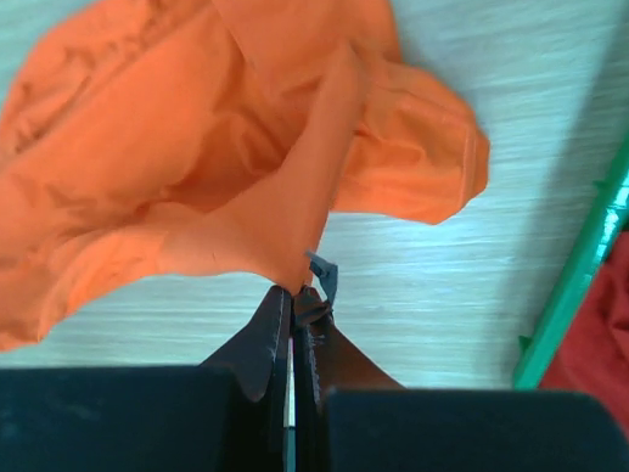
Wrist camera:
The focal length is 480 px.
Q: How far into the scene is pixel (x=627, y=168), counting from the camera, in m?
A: Around 0.250 m.
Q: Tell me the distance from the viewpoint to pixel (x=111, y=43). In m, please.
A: Around 0.360 m.
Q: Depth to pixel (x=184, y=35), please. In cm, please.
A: Around 33.5 cm.
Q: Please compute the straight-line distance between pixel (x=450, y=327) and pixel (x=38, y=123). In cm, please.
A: Around 38.9 cm.
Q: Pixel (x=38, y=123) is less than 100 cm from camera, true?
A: Yes.
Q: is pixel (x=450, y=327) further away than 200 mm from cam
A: Yes.
